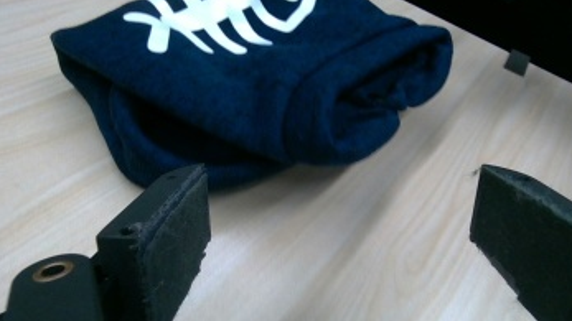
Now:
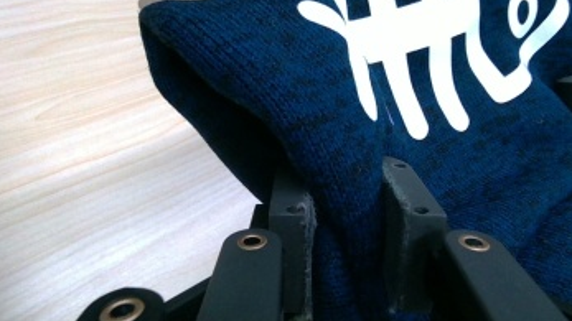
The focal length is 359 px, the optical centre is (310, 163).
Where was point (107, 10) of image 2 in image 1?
out of view
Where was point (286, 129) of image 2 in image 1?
moved
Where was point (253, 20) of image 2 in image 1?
moved
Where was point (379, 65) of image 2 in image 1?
moved
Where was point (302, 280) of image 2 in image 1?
on the gripper
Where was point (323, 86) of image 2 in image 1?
moved
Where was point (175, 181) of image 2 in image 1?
[23, 71]
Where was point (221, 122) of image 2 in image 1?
moved
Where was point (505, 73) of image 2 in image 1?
moved
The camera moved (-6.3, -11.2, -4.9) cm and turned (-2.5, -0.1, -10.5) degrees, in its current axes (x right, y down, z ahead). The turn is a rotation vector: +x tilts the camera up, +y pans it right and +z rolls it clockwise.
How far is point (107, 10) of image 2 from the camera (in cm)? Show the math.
In image 1: out of view, so can't triangulate
Depth ≈ 35.1 cm
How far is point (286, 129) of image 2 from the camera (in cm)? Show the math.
In image 1: it moved, so can't triangulate
Depth ≈ 8.1 cm
